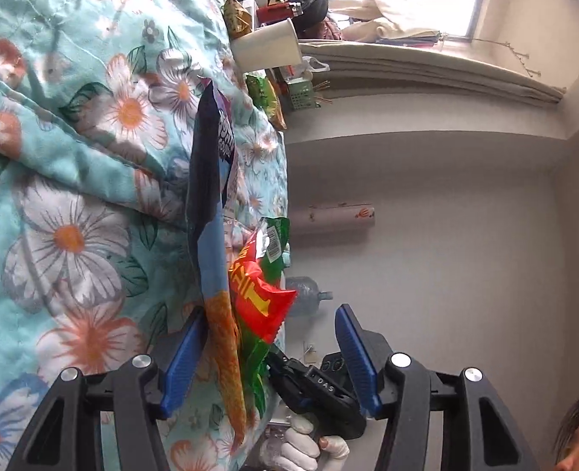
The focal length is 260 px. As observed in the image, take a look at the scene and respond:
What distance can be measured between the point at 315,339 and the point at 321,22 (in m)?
2.098

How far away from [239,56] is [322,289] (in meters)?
1.659

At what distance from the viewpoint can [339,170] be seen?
172.0 centimetres

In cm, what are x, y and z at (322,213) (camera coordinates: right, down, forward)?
(21.3, -14.3, 165.6)

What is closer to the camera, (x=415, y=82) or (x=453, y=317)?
(x=415, y=82)

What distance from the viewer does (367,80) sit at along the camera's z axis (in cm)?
130.0

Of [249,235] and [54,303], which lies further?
[249,235]

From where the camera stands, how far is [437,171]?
1729mm

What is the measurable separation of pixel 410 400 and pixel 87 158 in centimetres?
15.6

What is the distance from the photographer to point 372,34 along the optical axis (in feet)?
4.701

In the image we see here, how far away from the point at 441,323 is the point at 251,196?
1.835 m

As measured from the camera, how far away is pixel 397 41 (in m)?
1.406

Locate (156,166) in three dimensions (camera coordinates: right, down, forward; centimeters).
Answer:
(-7.9, -4.2, 13.9)

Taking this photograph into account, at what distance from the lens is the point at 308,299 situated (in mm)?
1584

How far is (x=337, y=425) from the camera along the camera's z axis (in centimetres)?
24.3

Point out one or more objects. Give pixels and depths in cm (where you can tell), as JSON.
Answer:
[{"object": "floral bed", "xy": [59, 239], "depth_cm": 7.8}, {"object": "blue-and-orange snack bag", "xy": [210, 248]}]

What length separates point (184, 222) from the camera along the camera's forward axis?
177mm

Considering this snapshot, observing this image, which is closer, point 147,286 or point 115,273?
point 115,273
